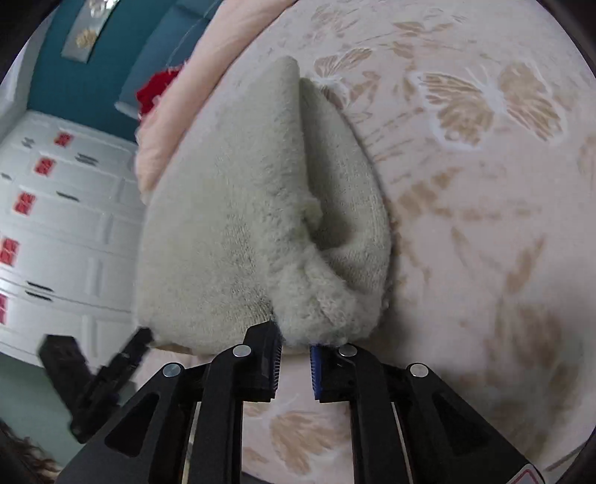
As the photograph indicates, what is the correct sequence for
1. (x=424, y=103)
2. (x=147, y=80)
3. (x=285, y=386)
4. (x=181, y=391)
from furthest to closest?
(x=147, y=80), (x=285, y=386), (x=424, y=103), (x=181, y=391)

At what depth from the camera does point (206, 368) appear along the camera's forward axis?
0.075 metres

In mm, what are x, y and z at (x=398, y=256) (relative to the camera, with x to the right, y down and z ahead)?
(52, 3, 113)

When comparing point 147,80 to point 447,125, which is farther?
point 147,80

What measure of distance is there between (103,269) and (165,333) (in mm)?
1537

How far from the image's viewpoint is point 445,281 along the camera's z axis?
3.61 inches

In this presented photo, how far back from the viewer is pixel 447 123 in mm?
102

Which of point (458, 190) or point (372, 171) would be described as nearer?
point (458, 190)

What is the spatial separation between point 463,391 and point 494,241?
0.228ft

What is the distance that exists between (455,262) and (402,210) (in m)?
0.042

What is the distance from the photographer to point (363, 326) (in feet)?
0.302

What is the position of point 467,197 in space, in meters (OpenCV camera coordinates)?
(0.084, -0.027, 0.090)

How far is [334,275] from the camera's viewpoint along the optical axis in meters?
0.098

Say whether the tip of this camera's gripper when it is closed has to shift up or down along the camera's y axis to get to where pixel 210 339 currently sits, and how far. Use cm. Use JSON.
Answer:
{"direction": "down", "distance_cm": 2.9}

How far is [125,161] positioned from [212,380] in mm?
2382

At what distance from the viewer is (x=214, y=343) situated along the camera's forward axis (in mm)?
150

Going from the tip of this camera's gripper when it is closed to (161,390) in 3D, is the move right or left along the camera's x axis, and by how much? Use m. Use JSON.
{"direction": "left", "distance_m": 0.045}

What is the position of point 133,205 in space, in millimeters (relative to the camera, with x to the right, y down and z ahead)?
(-1371, -377, 1523)

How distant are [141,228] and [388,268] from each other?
1.910 meters

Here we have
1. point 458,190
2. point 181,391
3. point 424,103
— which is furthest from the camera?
point 424,103

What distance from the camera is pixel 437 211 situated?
10.2 centimetres

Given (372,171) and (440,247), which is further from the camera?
(372,171)

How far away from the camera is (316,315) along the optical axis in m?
0.089

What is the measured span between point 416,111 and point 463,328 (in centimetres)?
13.3

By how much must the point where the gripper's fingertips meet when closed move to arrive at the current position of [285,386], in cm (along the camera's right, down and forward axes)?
(-1.1, 6.1, 1.6)

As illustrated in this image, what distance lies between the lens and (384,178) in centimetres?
13.0

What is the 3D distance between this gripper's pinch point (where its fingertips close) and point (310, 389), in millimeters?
53
